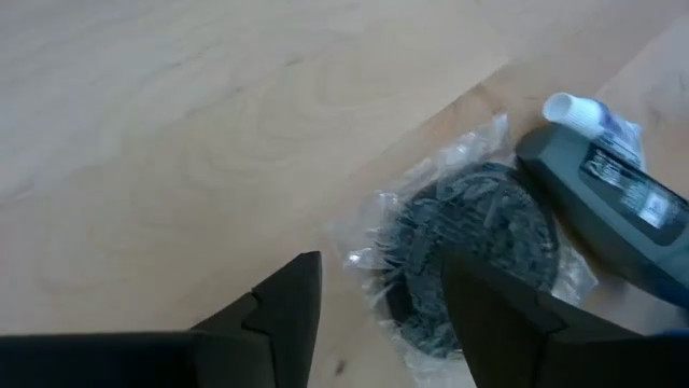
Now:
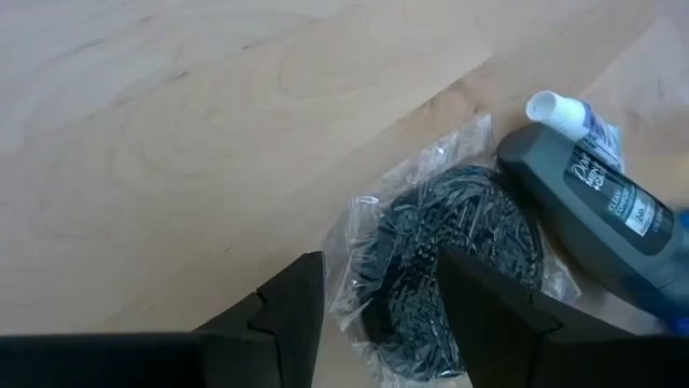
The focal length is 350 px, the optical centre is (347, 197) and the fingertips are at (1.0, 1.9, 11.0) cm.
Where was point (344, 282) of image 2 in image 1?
[370, 266]
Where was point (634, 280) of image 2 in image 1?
[651, 270]
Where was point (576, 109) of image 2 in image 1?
[592, 109]
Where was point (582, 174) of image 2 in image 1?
[597, 169]
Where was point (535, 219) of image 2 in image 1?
[551, 211]
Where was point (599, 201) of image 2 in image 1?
[613, 194]
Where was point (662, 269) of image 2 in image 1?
[677, 260]
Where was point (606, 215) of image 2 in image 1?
[620, 207]
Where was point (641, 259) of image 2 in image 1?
[655, 249]
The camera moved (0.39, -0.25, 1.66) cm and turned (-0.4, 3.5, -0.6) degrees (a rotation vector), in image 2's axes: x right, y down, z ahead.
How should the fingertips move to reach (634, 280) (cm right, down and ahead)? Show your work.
Same point in image 1: (651, 270)
Lens distortion: small
Without the rotation = (651, 270) rotated by (0.4, -3.5, 0.6) degrees = (614, 267)
Shift in x = 614 - 634 = -20 px
Pixels from centre = 614 - 347 = 267 px
Depth = (focal length * move right - pixels from centre * move ahead) / shift = (350 * 0.39 - 267 * 1.66) / (-20) = (136.5 - 443.22) / (-20) = -306.72 / (-20) = 15.3 cm
Right of the camera ~ 12.8 cm
Down from the camera ~ 3.7 cm
Offset = (right, down, depth) - fingertips = (12.8, 3.7, 15.3) - (1.0, 1.9, 11.0) = (11.8, 1.8, 4.3) cm
If I closed now, would that point be between the fingertips? no
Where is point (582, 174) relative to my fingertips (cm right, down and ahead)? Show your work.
Same point in image 1: (597, 169)
Lens distortion: small
Without the rotation = (597, 169) rotated by (0.4, -3.5, 0.6) degrees = (566, 170)
Shift in x = 566 - 582 = -16 px
Pixels from centre = 566 - 347 = 219 px
Depth = (focal length * move right - pixels from centre * move ahead) / shift = (350 * 0.39 - 219 * 1.66) / (-16) = (136.5 - 363.54) / (-16) = -227.04 / (-16) = 14.2 cm
Right of the camera ~ 9.7 cm
Down from the camera ~ -1.0 cm
Offset = (right, down, depth) - fingertips = (9.7, -1.0, 14.2) - (1.0, 1.9, 11.0) = (8.7, -2.9, 3.2) cm
If I closed now, would that point be between the fingertips? no
